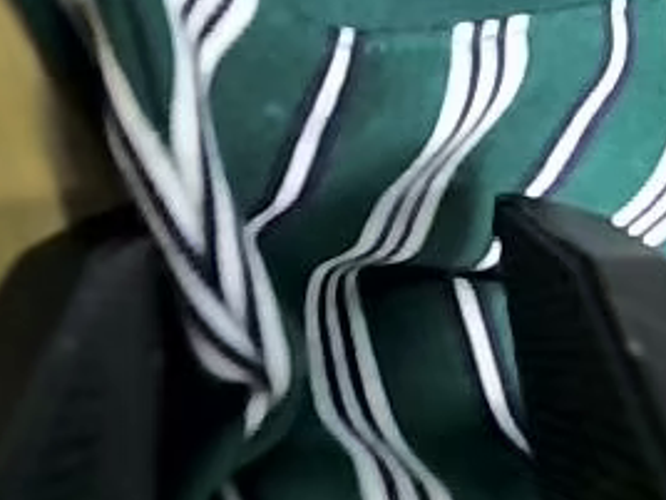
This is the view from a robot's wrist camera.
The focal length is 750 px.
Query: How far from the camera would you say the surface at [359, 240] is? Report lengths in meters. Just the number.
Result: 0.104
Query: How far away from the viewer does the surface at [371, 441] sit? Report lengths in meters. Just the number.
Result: 0.097
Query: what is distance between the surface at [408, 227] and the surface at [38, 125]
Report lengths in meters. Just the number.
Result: 0.052
